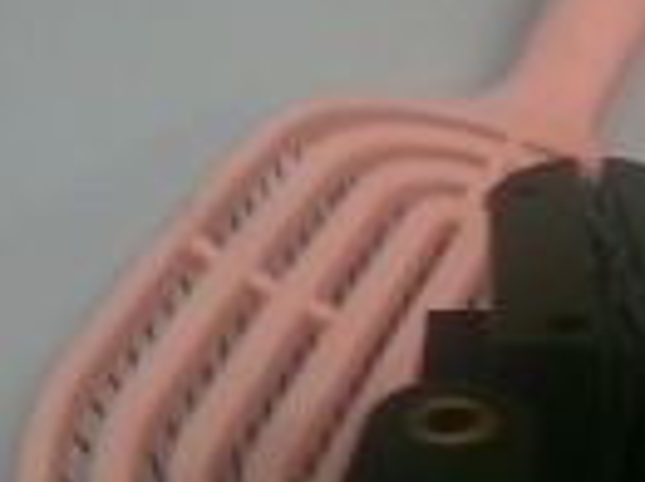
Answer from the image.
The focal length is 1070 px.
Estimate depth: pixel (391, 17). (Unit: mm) Estimated at 255 mm.
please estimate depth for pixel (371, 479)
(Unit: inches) It's about 2.7 in away.
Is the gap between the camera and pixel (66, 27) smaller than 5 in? Nope
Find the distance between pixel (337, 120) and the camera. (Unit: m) Its depth is about 0.184 m.
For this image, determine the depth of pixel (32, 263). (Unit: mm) 210 mm, roughly.
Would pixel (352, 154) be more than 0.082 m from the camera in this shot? Yep
